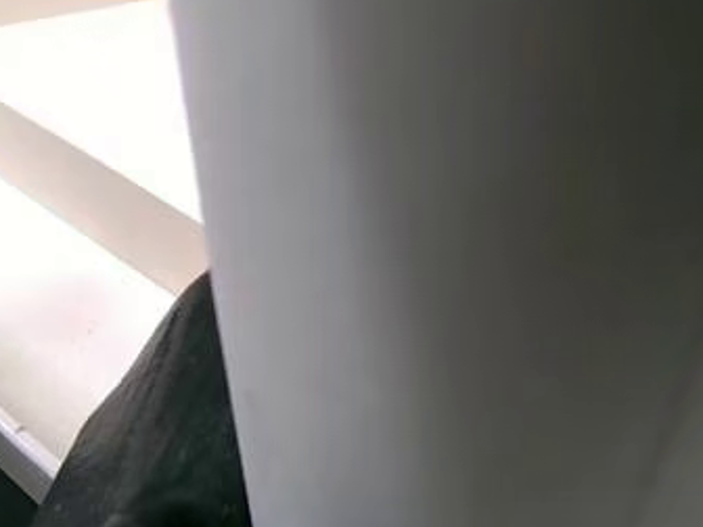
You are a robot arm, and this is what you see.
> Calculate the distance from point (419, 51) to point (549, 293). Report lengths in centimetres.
1.7 cm
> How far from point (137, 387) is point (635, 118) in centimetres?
4.4 cm
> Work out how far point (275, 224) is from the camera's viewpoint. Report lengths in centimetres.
5.9 cm
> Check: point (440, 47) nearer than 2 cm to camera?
no
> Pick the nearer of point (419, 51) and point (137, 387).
point (419, 51)
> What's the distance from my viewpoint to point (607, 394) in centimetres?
5.6 cm
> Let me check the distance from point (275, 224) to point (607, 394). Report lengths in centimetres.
2.5 cm
